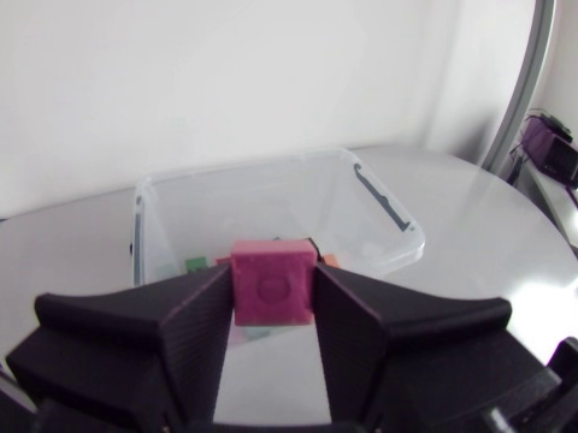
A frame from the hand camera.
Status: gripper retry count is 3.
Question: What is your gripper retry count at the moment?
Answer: My gripper retry count is 3.

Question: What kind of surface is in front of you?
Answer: A smooth, white tabletop

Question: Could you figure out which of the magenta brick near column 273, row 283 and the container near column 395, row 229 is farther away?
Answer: the container

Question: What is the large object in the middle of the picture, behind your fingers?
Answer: It's a clear plastic container with a few small colored pieces in it.

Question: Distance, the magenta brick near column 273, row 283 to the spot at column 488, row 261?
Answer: 57.9 centimeters

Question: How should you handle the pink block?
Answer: Keep a steady, gentle grip on its sides so it doesn't slip, and lower it before letting go.

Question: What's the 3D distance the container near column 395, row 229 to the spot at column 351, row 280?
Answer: 24.5 centimeters

